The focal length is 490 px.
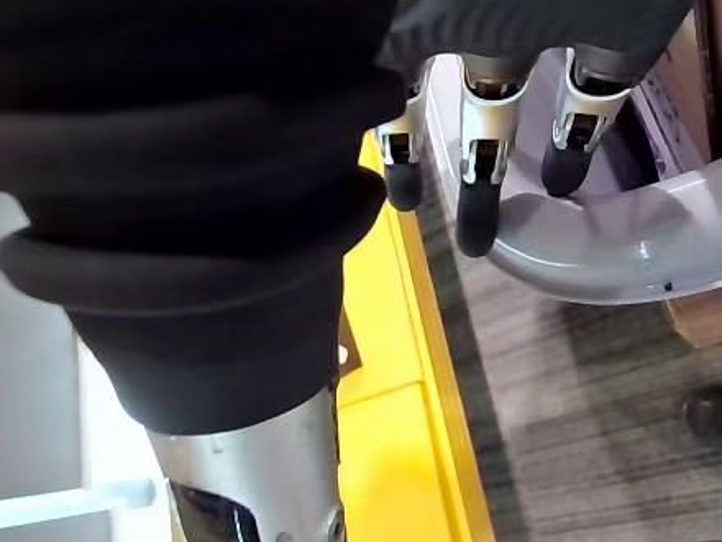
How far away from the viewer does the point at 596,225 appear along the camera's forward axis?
140 millimetres

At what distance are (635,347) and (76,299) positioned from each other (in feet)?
2.06

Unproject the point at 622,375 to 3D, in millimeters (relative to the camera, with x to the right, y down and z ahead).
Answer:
(313, 124, 561)

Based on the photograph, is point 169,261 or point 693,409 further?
point 693,409

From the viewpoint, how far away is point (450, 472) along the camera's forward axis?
46.2 centimetres

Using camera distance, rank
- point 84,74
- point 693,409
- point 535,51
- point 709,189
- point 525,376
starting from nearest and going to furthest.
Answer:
point 84,74 < point 535,51 < point 709,189 < point 693,409 < point 525,376

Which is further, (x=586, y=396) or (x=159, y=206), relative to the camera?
(x=586, y=396)

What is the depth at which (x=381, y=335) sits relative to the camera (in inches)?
20.48

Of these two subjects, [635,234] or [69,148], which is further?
[635,234]

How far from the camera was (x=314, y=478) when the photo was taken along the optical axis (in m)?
0.06

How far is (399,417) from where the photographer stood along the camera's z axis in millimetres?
483

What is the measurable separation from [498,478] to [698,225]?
0.58m

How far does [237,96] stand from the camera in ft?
0.15

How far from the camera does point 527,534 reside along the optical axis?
58.4 cm

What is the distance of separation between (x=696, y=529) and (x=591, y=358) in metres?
0.21

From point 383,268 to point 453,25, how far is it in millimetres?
475

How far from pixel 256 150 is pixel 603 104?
94mm

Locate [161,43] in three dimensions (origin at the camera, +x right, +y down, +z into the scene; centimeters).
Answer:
(-1.6, -1.8, 4.3)

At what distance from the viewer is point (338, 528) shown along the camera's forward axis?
0.07 m

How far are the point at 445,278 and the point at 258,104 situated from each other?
70.9cm

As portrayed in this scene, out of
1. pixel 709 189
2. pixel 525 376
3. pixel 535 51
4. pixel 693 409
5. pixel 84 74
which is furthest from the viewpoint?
pixel 525 376

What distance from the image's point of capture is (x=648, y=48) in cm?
8.1

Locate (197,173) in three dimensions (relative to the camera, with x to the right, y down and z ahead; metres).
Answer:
(-0.014, -0.008, 0.046)
